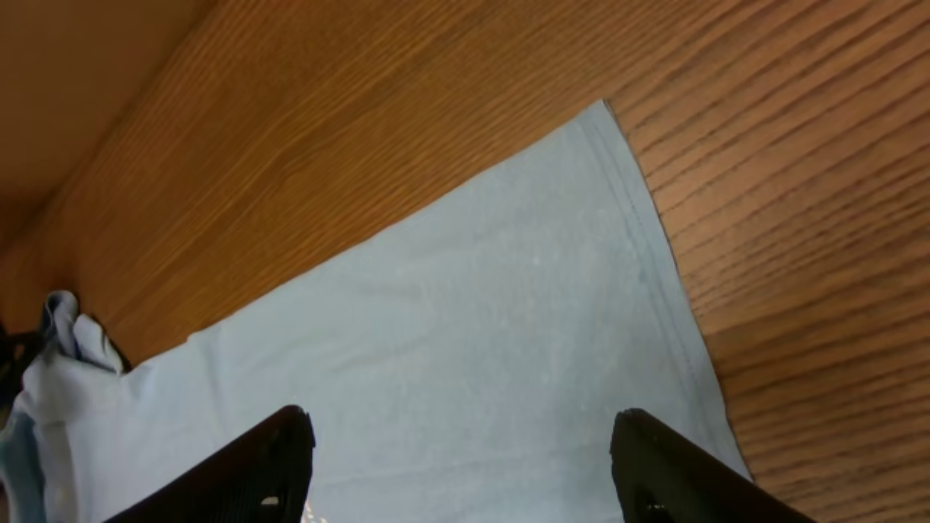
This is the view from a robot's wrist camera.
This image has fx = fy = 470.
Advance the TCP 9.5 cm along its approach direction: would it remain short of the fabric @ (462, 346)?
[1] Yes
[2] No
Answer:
1
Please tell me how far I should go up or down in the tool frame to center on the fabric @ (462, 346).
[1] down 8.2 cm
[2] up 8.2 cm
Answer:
1
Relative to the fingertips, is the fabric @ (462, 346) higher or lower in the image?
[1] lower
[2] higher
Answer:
2
